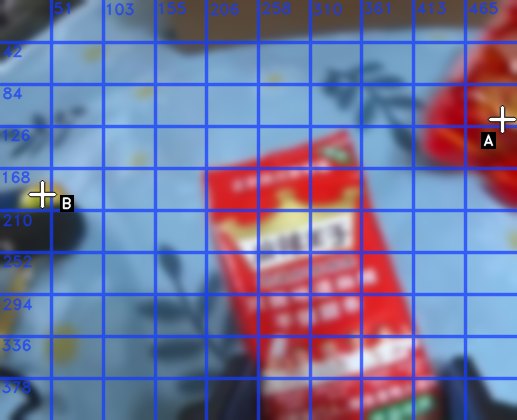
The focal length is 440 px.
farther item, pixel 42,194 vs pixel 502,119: pixel 42,194
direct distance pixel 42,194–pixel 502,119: 18 centimetres
